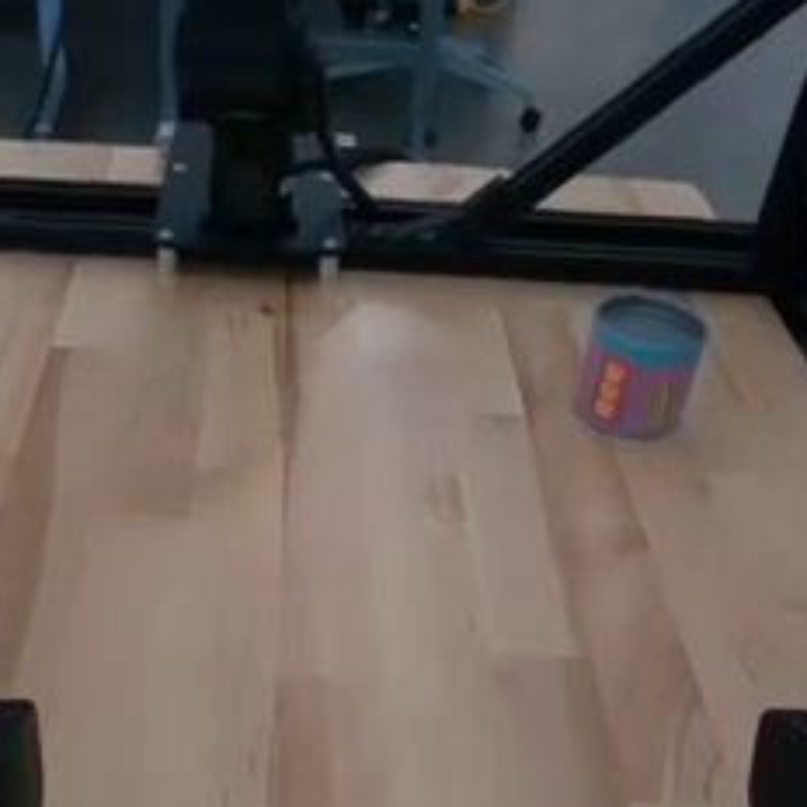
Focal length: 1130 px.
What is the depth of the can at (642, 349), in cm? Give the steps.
True span ≈ 8.1 cm
Edge pixels: (614, 436), (659, 301)
Apparent span = √((659 - 614)² + (436 - 301)²) = 142 px
Depth = focal length × true span / apparent span = 1130 × 8.1 / 142 = 64.5 cm
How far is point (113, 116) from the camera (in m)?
3.12
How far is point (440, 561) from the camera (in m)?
0.55
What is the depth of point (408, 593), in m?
0.53
